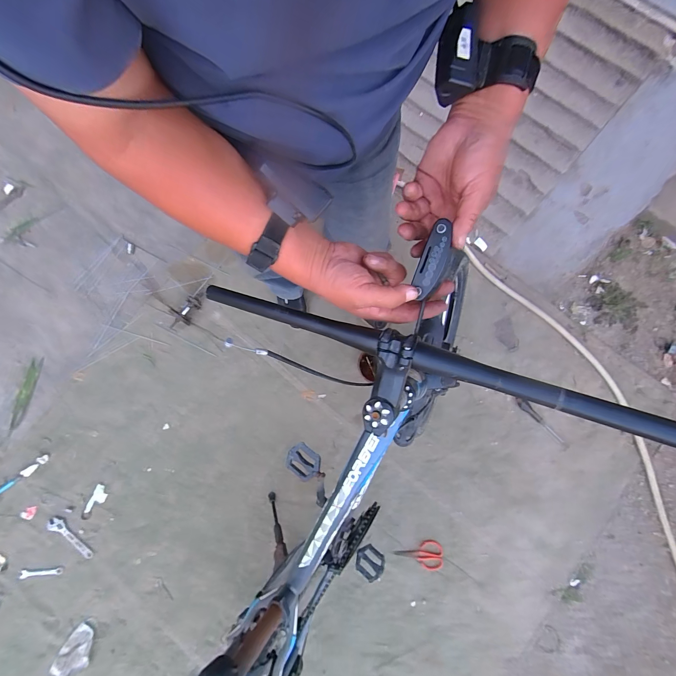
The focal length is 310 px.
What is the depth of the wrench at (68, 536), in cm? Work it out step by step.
Edge pixels: (48, 520), (93, 553)
Physical size across the line of sight ≈ 19.1 cm
Apparent size = √((93 − 48)² + (553 − 520)²) = 56 px
Distance from the camera = focal length × physical size / apparent size = 310 × 19.1 / 56 = 105.7 cm
